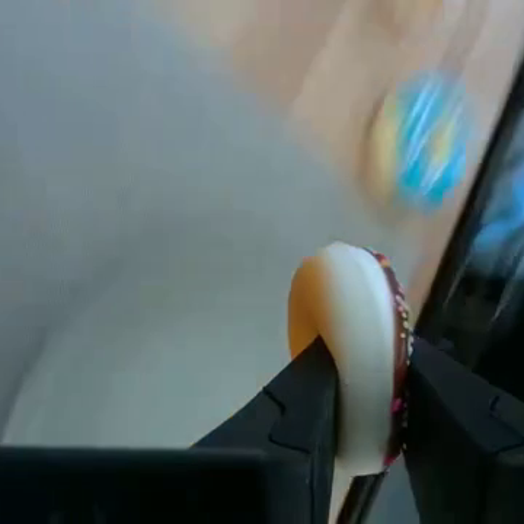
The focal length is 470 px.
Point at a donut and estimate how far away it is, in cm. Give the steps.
Location: (350, 310)
Edge pixels: (350, 245), (350, 472)
Size in pixels = 472 - 245 = 227 px
Real size ≈ 4.4 cm
Depth = focal length × real size / size in pixels = 470 × 4.4 / 227 = 9.1 cm
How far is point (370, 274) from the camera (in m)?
0.093
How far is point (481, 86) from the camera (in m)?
0.387
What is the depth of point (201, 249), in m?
0.238
